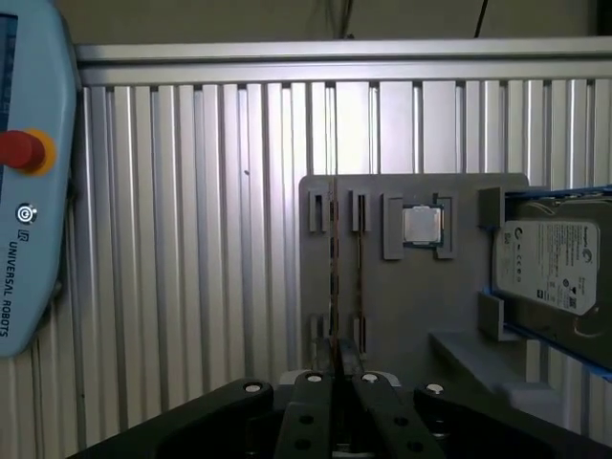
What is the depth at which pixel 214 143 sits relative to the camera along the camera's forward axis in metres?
0.339

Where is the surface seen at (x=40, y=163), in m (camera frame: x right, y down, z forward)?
(-0.211, -0.056, 0.297)

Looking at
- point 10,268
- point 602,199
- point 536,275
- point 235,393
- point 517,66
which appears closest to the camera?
point 235,393

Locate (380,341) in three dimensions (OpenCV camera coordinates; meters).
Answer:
(0.067, 0.098, 0.342)

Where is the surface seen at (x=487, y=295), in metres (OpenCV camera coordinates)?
(0.157, 0.053, 0.326)

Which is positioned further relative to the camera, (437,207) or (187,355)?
(187,355)

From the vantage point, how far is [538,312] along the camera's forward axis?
272mm

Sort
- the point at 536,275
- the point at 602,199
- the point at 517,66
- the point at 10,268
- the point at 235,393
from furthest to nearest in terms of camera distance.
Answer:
the point at 517,66, the point at 10,268, the point at 536,275, the point at 602,199, the point at 235,393

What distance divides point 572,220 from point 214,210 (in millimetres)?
273

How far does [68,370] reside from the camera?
1.139 feet

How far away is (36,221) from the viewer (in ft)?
0.991

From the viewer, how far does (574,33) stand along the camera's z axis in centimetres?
37.0

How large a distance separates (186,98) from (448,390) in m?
0.319

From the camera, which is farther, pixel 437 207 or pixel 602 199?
pixel 437 207

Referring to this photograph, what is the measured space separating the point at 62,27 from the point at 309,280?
292 millimetres

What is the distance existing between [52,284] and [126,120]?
0.506 ft

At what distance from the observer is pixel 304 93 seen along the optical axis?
13.29 inches

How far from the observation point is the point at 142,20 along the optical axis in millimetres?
382

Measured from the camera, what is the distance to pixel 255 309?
1.135ft

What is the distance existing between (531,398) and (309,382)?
16.2 centimetres

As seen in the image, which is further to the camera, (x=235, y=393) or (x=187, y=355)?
(x=187, y=355)

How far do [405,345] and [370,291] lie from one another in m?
0.060

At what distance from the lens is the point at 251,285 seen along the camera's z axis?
345 millimetres
